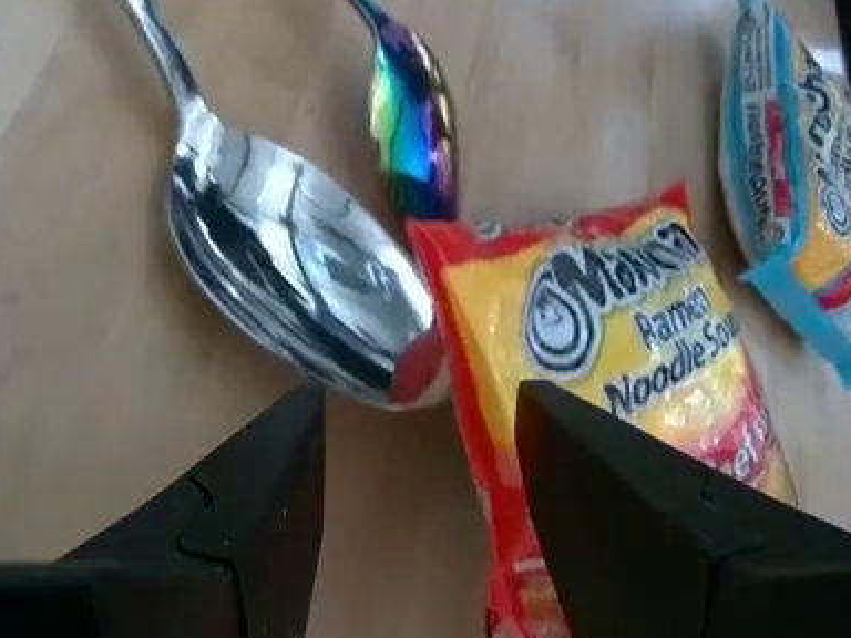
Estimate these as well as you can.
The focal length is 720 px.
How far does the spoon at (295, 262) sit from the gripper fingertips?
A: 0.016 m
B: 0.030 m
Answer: B
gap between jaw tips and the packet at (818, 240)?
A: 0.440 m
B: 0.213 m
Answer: B
